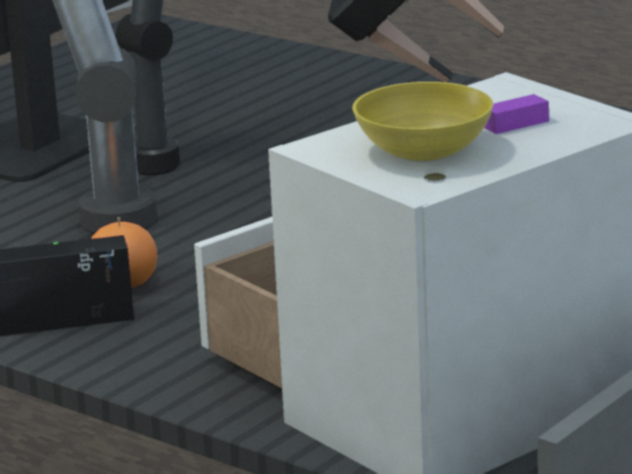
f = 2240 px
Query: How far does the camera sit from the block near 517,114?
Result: 2.22 m.
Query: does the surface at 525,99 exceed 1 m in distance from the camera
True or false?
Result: True.
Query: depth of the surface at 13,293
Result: 2.54 m.
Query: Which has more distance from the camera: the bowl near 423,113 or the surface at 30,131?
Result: The surface at 30,131.
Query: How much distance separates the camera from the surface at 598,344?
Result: 2.27 m.
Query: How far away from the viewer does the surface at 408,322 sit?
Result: 2.11 m.
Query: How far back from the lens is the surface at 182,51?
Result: 3.48 m.
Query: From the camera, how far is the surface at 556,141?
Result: 2.19 m.
